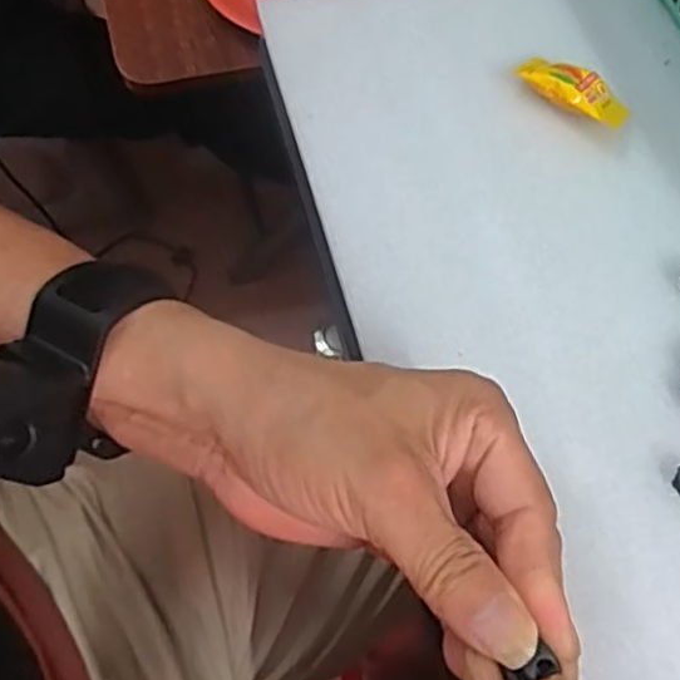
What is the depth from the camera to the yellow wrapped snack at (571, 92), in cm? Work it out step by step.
Opposite edges: (516, 69), (628, 113)
Real size across the line of sight ≈ 6.1 cm
Size in pixels = sqrt((628 - 516)^2 + (113 - 69)^2) = 120 px
Focal length ≈ 800 px
Depth = focal length * real size / size in pixels = 800 * 6.1 / 120 = 40.7 cm
